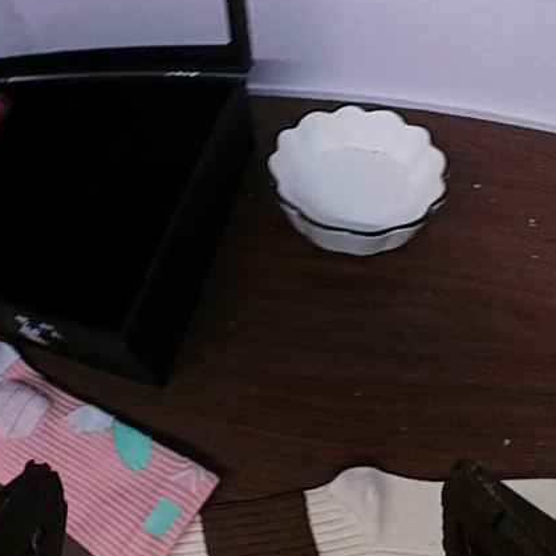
Were the photo reflected across its horizontal midline, where would the black compartmented box seen at (x=70, y=240) end up, left or right?
left

Taking min over x of the image's centre point and the black compartmented box seen at (x=70, y=240), which would be picked, the object or the centre?
the object

